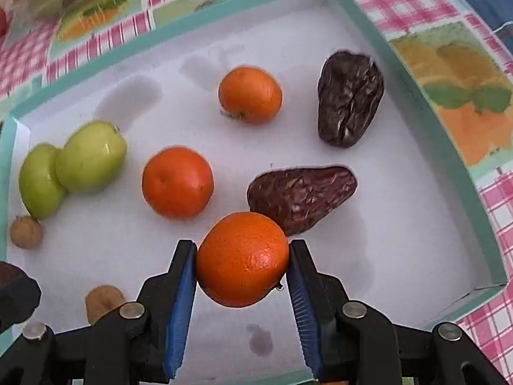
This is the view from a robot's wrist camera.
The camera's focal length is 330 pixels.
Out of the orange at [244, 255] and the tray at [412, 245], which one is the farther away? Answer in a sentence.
Comparing the orange at [244, 255] with the tray at [412, 245], the object at greater depth is the tray.

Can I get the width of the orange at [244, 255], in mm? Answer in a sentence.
The width of the orange at [244, 255] is 34 millimetres.

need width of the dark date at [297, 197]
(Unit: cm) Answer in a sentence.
The width of the dark date at [297, 197] is 2.9 centimetres.

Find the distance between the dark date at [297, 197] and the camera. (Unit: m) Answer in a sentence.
Along the camera's viewing axis, the dark date at [297, 197] is 0.144 metres out.

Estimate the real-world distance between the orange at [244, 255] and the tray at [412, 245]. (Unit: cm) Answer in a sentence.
The tray at [412, 245] lies at a distance from the orange at [244, 255] of about 9.9 centimetres.

